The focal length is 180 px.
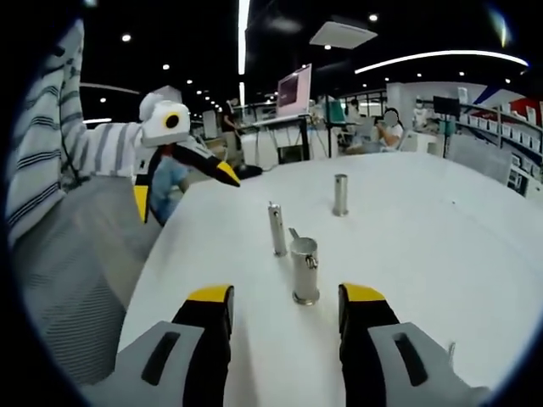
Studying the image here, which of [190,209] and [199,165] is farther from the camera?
[190,209]

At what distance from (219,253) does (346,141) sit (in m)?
2.50

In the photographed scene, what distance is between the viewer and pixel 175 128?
0.21 metres

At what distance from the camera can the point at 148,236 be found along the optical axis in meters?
0.26

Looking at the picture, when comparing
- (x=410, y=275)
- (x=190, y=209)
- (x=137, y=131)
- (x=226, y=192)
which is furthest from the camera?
(x=226, y=192)

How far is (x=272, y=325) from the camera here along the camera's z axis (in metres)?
0.13

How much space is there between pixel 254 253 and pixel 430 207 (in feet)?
1.08

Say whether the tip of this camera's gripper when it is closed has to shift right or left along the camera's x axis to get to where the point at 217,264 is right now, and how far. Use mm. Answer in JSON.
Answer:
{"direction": "left", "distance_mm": 83}

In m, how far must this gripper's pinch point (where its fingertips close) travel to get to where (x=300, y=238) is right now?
0.04

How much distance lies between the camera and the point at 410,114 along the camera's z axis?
3.64 m

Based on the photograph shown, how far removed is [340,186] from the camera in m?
0.26

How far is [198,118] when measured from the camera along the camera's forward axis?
4457 mm

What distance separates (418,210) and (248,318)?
1.037ft

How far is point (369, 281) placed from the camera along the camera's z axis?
15.5 centimetres

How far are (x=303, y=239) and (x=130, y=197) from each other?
329 millimetres

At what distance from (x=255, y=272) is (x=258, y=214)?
136 mm

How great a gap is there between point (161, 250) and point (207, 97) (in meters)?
5.80

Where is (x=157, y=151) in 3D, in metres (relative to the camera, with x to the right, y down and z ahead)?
(-0.185, -0.083, 0.213)

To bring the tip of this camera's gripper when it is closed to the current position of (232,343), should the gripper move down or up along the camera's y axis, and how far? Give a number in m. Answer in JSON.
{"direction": "down", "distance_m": 0.052}

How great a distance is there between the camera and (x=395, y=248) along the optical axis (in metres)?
0.19

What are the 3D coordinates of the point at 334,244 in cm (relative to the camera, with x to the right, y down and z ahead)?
(6.8, 4.9, 21.7)

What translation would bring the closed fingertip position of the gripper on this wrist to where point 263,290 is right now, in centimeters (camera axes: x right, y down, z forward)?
(-2.2, 2.3, 4.0)

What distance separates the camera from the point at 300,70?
0.65 m

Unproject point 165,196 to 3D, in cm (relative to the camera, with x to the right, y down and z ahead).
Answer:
(-61.3, -5.3, 80.3)

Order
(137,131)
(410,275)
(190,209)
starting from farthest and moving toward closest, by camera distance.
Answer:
(190,209) → (137,131) → (410,275)

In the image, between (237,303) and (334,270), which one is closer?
(237,303)

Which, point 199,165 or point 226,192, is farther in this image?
point 226,192
